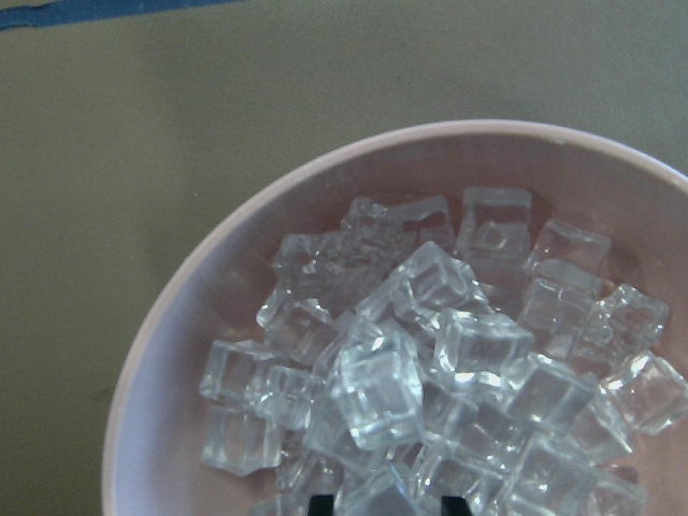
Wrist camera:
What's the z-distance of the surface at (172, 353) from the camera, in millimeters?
148 mm.
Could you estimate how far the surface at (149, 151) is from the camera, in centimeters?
22.3 cm.
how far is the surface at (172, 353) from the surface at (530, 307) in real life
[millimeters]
119 mm.
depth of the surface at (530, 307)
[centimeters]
17.3 cm.
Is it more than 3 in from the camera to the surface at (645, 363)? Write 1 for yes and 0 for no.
1
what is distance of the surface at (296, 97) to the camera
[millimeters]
220 mm.
